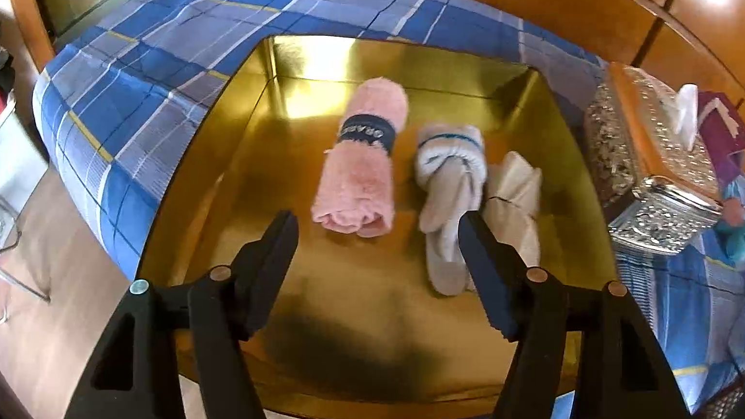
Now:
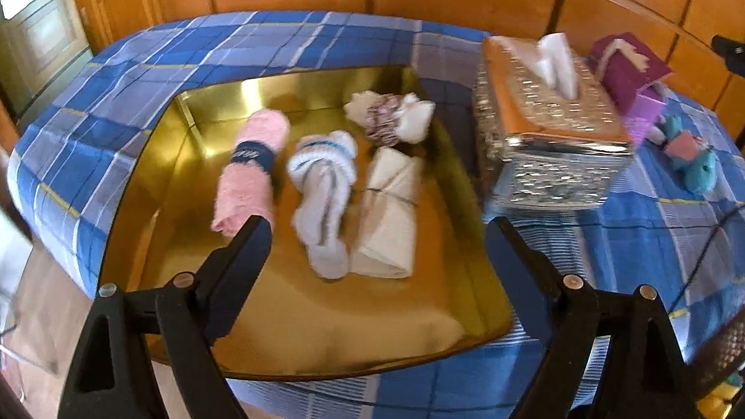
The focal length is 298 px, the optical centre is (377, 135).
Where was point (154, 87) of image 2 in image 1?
[224, 24]
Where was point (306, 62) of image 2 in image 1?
[410, 34]
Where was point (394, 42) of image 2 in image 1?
[500, 35]
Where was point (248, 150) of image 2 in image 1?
[371, 127]
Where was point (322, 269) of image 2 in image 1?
[439, 283]
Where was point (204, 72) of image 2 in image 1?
[289, 19]
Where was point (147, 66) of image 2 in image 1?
[217, 1]
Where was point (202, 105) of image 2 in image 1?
[291, 56]
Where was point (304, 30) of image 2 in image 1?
out of view
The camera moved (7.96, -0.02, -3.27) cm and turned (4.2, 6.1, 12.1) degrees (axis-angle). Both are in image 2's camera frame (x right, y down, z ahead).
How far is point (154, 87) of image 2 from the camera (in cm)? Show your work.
Match in image 1: (224, 24)
Lens distortion: too large to triangulate
Depth by eye: about 37.3 cm
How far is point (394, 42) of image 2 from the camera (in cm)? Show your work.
Match in image 1: (500, 35)
Lens distortion: too large to triangulate
Depth by eye: about 45.8 cm
